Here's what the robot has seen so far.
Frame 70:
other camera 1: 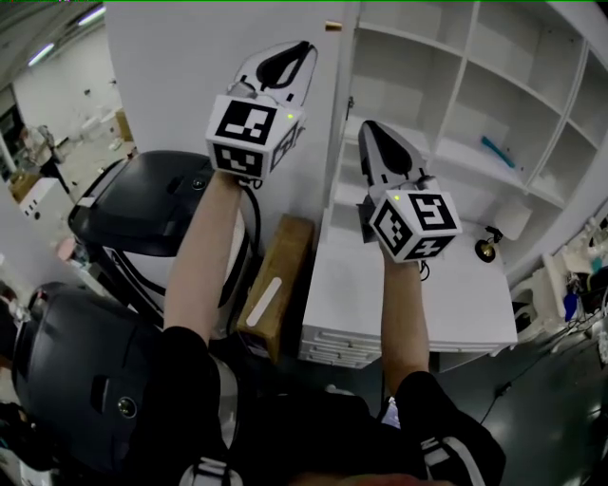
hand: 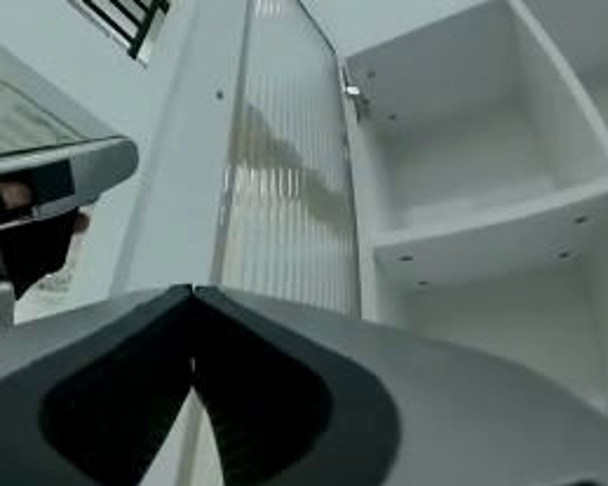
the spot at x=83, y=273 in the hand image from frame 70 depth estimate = 1.129m.
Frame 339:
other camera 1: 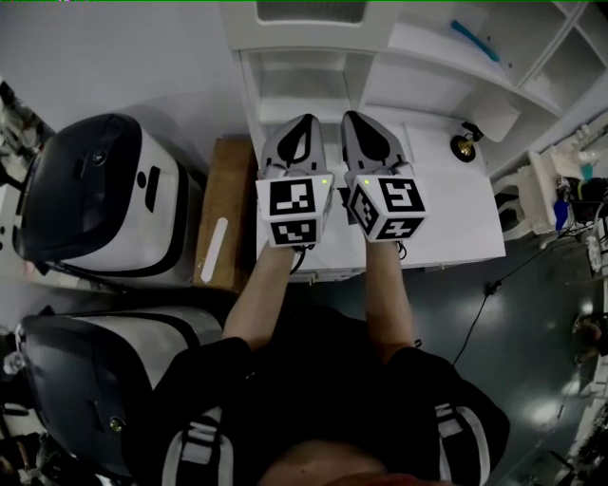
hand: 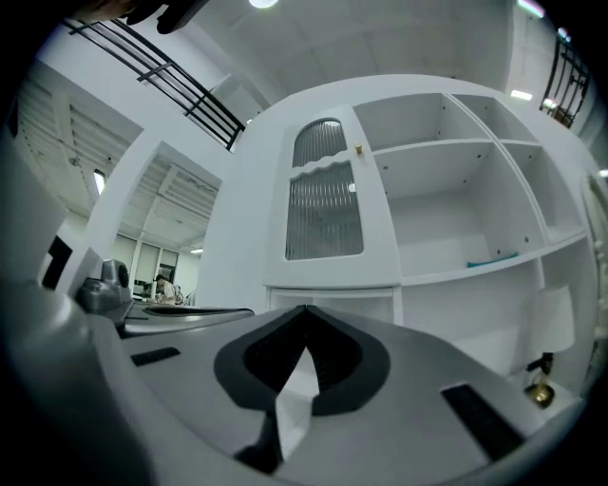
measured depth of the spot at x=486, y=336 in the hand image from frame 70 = 0.520m.
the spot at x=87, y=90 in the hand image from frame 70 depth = 1.270m.
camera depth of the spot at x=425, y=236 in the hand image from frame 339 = 0.400m.
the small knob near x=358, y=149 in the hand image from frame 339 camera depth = 0.310m.
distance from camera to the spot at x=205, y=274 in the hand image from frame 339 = 0.997m.
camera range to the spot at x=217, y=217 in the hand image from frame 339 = 1.182m.
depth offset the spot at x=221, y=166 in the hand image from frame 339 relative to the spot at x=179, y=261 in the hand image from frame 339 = -3.459m.
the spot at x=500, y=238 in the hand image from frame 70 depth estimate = 0.386m.
